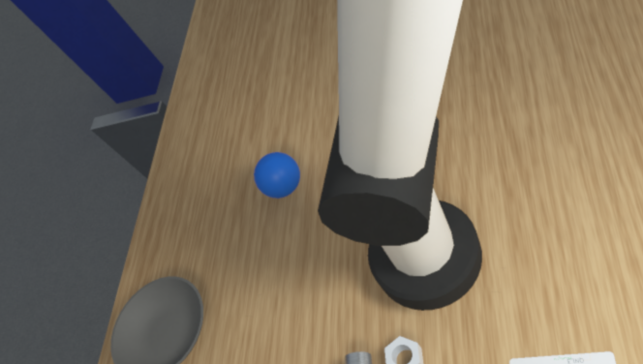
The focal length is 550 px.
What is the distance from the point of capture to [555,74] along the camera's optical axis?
2.107ft

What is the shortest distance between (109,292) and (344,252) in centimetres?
156.5

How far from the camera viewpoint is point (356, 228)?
0.437 metres

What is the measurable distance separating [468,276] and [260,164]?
28.2 cm

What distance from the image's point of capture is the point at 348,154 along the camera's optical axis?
1.288ft

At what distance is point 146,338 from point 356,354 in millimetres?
274

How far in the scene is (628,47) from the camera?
623mm

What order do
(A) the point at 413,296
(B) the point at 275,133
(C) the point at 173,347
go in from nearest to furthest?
(A) the point at 413,296
(C) the point at 173,347
(B) the point at 275,133

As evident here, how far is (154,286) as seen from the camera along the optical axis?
0.667 meters

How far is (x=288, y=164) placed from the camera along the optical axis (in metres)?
0.662

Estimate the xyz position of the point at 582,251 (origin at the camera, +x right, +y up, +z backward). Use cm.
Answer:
(24.9, -6.6, -52.0)

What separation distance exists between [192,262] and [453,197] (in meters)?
0.332

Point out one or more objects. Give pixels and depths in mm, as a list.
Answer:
- bowl [157,328]: 655 mm
- nut [396,349]: 526 mm
- ball [277,174]: 654 mm

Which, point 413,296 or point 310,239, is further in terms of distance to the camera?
point 310,239

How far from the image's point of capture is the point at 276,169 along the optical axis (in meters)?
0.655

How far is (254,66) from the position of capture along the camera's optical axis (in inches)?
33.98

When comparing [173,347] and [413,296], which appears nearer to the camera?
[413,296]

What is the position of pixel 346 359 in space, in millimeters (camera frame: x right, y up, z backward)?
(24, -171, -526)
